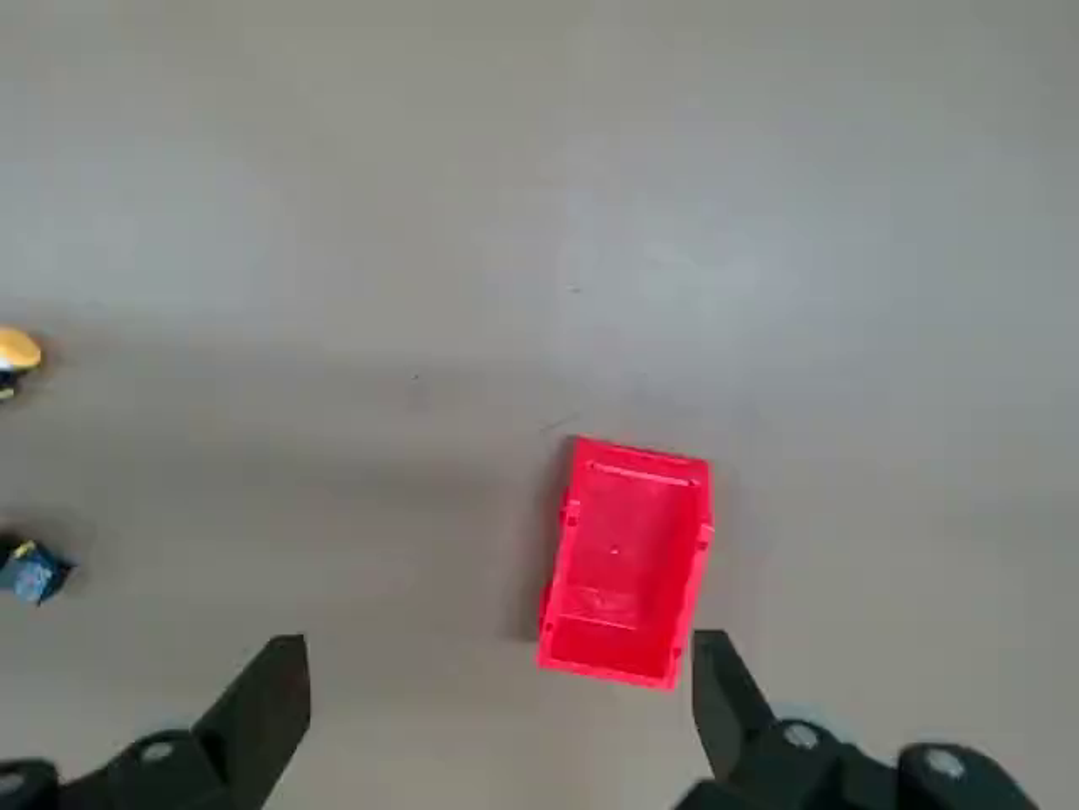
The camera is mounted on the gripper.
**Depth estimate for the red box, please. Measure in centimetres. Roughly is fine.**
56 centimeters

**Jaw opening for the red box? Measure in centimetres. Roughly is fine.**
11 centimeters

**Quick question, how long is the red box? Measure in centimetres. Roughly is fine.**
19 centimeters

